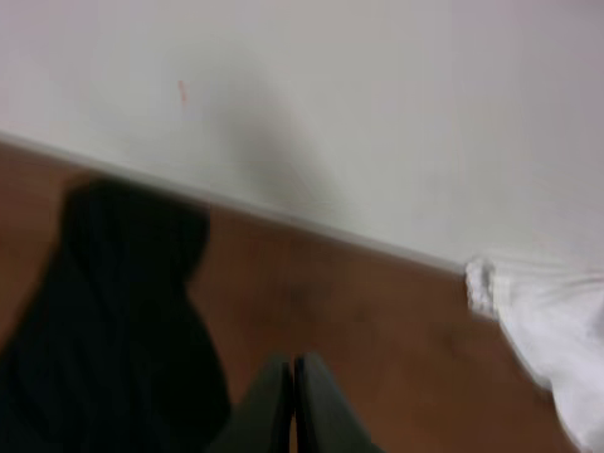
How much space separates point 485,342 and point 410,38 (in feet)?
1.249

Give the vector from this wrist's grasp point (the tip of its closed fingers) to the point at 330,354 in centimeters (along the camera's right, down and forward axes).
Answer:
(3.5, 11.2, 37.1)

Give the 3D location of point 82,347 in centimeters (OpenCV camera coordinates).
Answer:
(-22.0, 12.1, 40.1)

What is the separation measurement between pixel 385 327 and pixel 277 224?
189mm

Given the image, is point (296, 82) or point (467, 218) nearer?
point (296, 82)

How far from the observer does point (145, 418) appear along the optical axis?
0.375 m

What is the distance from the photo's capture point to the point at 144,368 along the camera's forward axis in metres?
0.401

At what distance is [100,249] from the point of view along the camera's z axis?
456 millimetres

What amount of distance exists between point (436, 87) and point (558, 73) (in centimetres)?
9.2

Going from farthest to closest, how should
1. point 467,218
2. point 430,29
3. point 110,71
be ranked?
point 467,218 > point 110,71 > point 430,29

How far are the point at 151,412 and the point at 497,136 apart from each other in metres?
0.416

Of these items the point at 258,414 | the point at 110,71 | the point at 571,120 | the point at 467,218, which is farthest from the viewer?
the point at 467,218

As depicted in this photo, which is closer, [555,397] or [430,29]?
[430,29]

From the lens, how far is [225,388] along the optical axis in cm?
42.3

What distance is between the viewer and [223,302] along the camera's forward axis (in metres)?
0.471

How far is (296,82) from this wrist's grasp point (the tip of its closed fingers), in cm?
32.9

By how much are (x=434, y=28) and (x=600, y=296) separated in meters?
0.453

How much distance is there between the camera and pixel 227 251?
1.659ft

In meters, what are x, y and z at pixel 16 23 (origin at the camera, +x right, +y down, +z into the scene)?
(-0.272, -0.194, 0.380)

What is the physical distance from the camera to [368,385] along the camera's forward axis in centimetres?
45.8

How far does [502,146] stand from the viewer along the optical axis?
0.394 meters

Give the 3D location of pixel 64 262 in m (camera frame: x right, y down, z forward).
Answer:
(-0.262, 0.040, 0.443)

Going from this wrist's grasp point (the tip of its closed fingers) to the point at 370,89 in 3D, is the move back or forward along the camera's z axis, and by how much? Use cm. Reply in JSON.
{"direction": "forward", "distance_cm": 27.5}

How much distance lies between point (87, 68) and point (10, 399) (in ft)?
1.080

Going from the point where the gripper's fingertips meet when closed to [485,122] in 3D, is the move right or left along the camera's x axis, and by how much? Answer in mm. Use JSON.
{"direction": "right", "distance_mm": 170}

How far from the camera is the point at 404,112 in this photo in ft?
1.259
